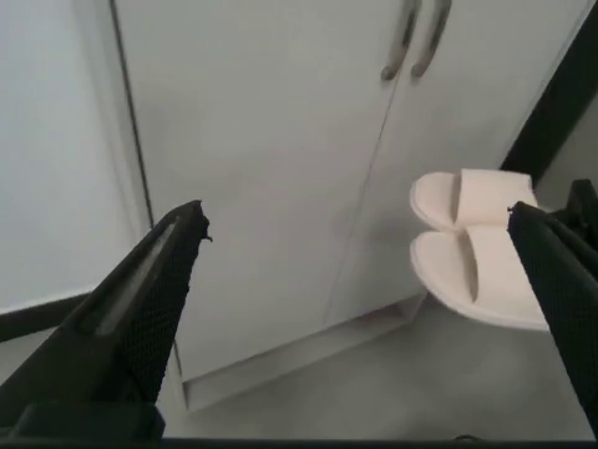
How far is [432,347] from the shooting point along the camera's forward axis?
30.00 inches

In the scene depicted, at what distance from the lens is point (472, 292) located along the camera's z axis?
27.1 centimetres

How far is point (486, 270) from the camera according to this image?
0.27 m

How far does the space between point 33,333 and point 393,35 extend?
59.8 cm

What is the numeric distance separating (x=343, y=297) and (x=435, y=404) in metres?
0.36

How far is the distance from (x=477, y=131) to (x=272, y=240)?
237 mm

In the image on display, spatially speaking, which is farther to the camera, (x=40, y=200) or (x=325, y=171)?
(x=40, y=200)

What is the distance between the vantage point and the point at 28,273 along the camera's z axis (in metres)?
0.51

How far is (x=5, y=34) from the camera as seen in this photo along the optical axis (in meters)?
0.36

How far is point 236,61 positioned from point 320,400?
0.58 meters

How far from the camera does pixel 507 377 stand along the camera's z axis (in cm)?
73.6

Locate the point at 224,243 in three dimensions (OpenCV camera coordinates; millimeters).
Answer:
(-57, 15, 314)

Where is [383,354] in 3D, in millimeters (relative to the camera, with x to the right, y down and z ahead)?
(153, 239, 735)

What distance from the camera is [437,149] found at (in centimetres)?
38.2

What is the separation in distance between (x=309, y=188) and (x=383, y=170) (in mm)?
76

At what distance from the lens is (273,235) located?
338mm

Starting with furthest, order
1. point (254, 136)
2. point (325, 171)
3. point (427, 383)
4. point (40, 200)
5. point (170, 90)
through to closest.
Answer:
point (427, 383) → point (40, 200) → point (325, 171) → point (254, 136) → point (170, 90)

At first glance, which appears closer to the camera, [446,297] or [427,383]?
[446,297]

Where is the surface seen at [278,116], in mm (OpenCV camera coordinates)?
(-13, -69, 263)

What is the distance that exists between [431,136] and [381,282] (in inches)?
8.38

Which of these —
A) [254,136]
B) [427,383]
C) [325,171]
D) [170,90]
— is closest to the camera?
[170,90]

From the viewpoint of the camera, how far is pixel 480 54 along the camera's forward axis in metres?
0.33
